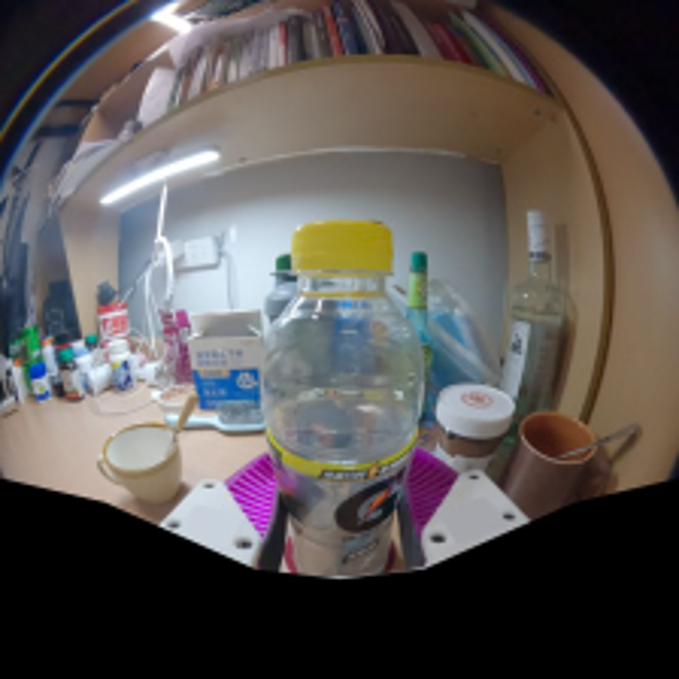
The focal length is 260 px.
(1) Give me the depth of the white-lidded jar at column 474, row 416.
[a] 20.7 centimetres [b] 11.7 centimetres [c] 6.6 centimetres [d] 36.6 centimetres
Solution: [a] 20.7 centimetres
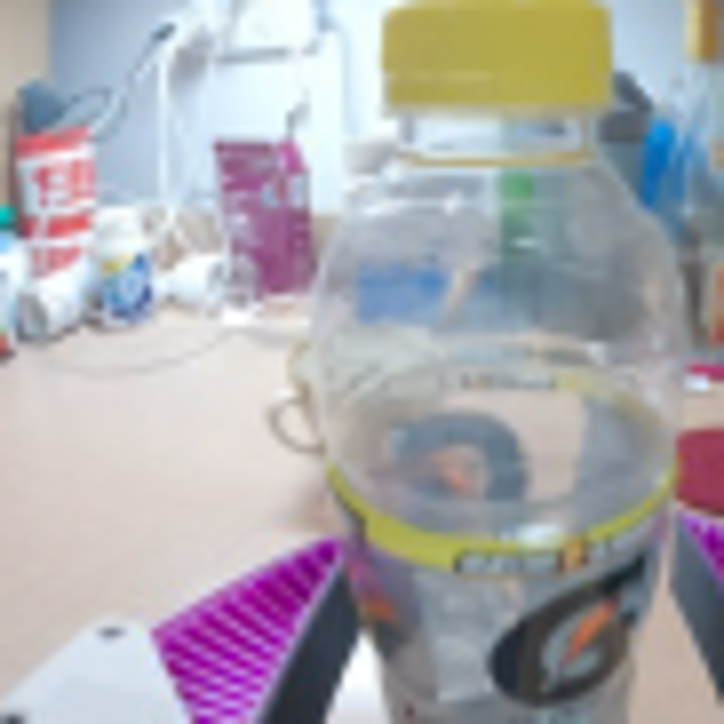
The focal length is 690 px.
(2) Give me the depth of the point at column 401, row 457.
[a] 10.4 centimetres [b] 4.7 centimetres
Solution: [a] 10.4 centimetres
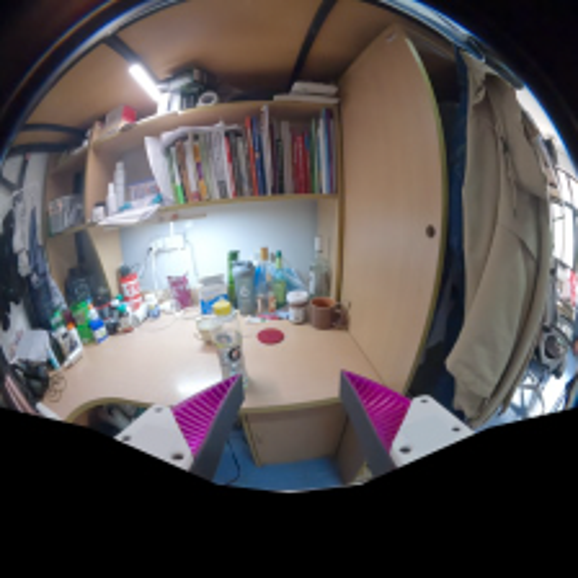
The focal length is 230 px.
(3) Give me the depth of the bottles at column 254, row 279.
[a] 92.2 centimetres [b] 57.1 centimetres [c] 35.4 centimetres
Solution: [a] 92.2 centimetres
